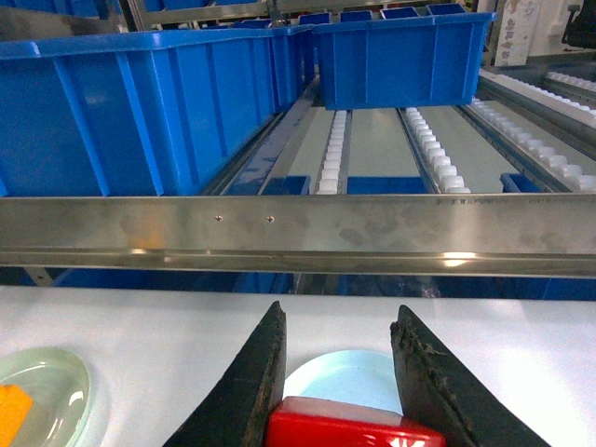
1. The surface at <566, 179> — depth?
444 mm.
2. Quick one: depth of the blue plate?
401 mm.
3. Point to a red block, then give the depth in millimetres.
<354, 424>, 69 mm
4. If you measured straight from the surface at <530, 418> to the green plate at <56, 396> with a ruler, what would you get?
499 mm.
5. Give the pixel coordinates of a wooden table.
No wooden table in this image.
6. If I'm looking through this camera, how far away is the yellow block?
379 mm.
